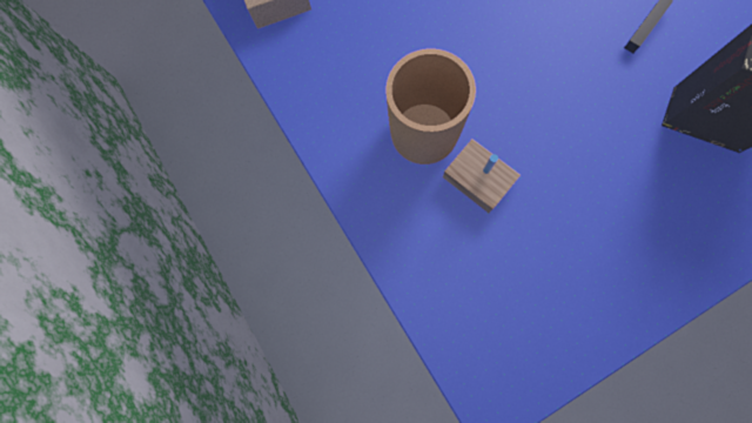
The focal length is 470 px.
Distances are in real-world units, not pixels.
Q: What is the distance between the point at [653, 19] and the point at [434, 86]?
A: 25.7 centimetres
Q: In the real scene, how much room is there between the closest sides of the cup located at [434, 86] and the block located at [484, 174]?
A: 0.9 centimetres
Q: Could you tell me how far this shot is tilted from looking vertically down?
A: 12°
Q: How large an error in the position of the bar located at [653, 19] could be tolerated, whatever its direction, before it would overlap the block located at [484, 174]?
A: 19.7 centimetres
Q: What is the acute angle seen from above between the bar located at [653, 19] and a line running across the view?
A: 52°
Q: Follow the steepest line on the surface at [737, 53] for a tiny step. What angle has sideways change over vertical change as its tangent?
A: 0°
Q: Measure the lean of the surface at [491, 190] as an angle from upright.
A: 90°
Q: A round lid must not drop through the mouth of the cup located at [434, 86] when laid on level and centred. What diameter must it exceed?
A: 6.8 centimetres
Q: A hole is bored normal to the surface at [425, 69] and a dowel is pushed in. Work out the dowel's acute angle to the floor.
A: 1°
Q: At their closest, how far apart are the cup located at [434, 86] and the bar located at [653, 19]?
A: 20.3 centimetres
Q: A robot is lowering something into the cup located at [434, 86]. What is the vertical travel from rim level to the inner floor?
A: 10.0 centimetres
